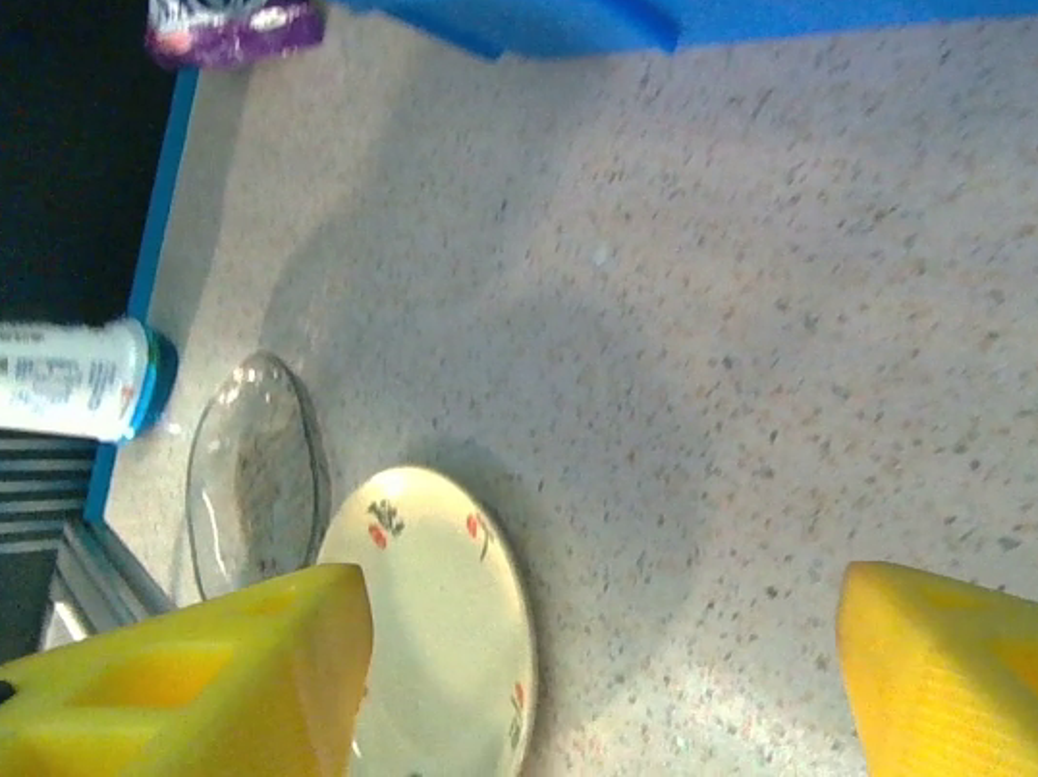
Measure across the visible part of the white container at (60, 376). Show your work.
Real size ≈ 7.8 cm
Edges: (74, 326), (74, 436)
Size in the image = 436 - 326 = 110 px
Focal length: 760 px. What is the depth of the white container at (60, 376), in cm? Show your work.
Distance = focal length · real size / size in the image = 760 · 7.8 / 110 = 53.9 cm
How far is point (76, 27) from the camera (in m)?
0.590
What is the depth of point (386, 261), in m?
0.392
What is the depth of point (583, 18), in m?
0.263
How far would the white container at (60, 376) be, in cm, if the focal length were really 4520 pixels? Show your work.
Distance = focal length · real size / size in the image = 4520 · 7.8 / 110 = 320.5 cm
